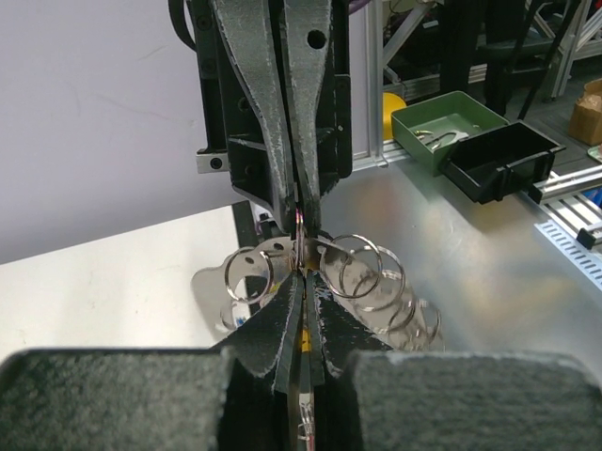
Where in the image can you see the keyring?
[369, 276]

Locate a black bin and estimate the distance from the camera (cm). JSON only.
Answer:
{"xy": [505, 151], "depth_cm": 79.9}

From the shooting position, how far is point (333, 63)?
0.199m

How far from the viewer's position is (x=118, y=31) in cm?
66.2

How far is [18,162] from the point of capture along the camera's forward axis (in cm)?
75.1

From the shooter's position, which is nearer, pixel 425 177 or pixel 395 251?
pixel 395 251

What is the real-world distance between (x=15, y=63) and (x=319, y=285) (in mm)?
756

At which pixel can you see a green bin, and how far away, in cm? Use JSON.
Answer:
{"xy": [448, 116], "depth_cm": 96.4}

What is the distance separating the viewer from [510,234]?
0.679m

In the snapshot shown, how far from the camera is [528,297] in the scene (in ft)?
1.919

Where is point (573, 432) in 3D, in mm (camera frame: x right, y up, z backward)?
(20, -15, -29)

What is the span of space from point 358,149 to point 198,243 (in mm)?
399

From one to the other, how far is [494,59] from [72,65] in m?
1.707

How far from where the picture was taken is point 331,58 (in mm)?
183

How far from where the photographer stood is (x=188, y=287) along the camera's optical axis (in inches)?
27.22

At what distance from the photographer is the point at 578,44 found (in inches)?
95.36

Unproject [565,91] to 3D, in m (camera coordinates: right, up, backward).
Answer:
(1.751, 0.886, -2.636)

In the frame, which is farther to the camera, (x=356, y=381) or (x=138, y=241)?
(x=138, y=241)

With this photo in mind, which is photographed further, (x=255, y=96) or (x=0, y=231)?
(x=0, y=231)

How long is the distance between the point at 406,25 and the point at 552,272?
1975 millimetres
